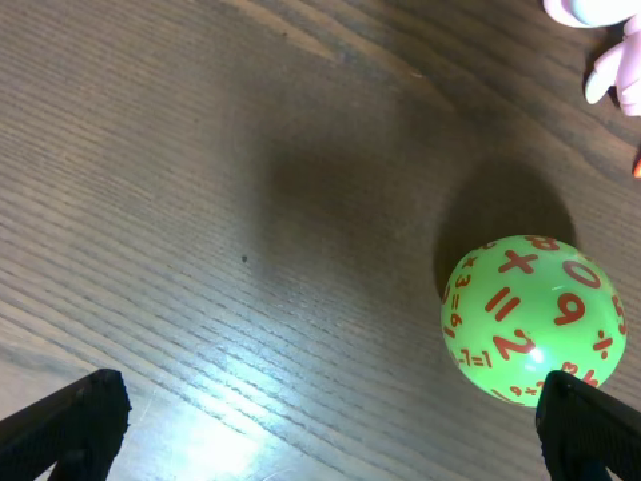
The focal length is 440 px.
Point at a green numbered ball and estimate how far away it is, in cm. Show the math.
Location: (533, 322)
Edges: (446, 344), (614, 292)
Size in pixels = √((614 - 446)² + (344 - 292)²) = 176 px
Real size ≈ 6.2 cm
Depth = focal length · real size / size in pixels = 440 · 6.2 / 176 = 15.5 cm
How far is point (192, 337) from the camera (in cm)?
20.6
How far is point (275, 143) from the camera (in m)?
0.207
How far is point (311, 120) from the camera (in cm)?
20.7
